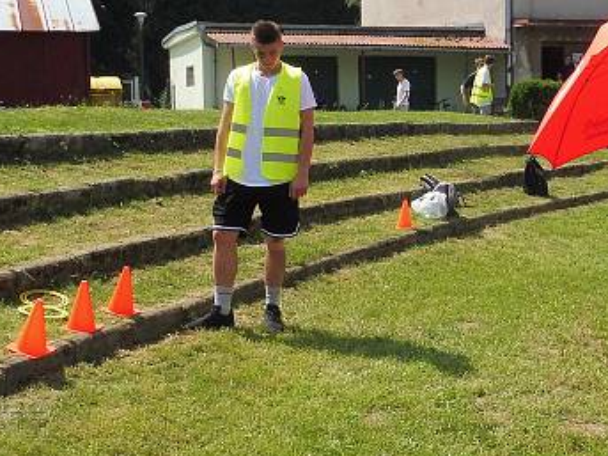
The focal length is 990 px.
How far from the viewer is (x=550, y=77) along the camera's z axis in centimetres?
2782

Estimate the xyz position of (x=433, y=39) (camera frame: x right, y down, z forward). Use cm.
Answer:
(372, -542, 2792)

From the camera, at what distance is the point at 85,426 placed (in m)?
4.97

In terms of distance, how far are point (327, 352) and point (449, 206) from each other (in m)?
4.90

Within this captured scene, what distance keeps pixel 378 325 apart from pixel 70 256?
2226 millimetres

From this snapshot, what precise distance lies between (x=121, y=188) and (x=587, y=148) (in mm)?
4697

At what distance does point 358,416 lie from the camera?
16.8 feet

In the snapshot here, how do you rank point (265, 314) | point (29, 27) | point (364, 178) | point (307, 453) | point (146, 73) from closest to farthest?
point (307, 453) < point (265, 314) < point (364, 178) < point (29, 27) < point (146, 73)

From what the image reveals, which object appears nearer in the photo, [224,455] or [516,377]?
[224,455]

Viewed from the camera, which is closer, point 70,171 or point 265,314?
point 265,314

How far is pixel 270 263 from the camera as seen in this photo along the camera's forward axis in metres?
6.55

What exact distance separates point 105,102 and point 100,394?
19.6 meters

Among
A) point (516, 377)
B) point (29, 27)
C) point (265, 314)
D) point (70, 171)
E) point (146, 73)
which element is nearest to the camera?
point (516, 377)

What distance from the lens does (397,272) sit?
8.45m

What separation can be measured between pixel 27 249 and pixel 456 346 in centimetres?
329

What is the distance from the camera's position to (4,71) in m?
17.4

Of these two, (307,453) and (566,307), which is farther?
(566,307)

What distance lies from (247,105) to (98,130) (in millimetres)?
5065

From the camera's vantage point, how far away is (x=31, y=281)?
271 inches

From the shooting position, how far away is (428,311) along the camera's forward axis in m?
7.21

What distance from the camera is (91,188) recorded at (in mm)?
9045

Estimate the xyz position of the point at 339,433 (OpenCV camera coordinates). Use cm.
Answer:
(18, 100, 491)

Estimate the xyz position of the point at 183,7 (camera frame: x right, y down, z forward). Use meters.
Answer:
(-6.50, -12.00, 54.19)
